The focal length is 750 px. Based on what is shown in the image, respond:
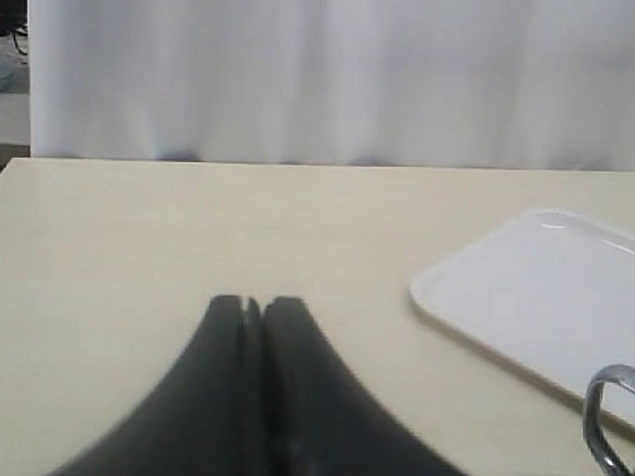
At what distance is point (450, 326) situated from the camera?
49.9 cm

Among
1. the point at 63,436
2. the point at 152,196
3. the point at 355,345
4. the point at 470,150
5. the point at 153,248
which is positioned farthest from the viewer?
the point at 470,150

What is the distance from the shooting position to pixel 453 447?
0.410 metres

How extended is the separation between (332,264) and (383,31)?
0.225 metres

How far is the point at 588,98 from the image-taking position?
696 millimetres

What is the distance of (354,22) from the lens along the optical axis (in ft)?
2.145

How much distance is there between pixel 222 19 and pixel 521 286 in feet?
1.107

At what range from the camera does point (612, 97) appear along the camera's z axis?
0.696 meters

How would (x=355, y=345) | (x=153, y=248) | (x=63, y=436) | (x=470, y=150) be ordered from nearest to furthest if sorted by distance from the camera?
(x=63, y=436) → (x=355, y=345) → (x=153, y=248) → (x=470, y=150)

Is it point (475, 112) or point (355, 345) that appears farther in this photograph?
point (475, 112)

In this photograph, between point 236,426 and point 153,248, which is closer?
point 236,426

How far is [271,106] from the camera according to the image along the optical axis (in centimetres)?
69.8

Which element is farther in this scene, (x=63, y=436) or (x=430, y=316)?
(x=430, y=316)

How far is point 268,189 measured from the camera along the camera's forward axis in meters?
0.679

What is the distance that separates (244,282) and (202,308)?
4.2 centimetres

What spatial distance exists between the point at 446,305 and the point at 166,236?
225mm

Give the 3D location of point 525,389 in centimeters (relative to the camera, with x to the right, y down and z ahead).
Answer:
(11.9, 8.6, 45.3)

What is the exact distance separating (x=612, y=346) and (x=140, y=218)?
36.5 centimetres

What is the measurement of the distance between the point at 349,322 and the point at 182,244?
159mm

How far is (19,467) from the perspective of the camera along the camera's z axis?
383 millimetres

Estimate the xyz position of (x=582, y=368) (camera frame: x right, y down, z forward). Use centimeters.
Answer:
(15.8, 7.7, 47.2)

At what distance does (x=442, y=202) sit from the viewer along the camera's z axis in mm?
666

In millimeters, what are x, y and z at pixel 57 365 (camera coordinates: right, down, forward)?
(-157, 76, 453)
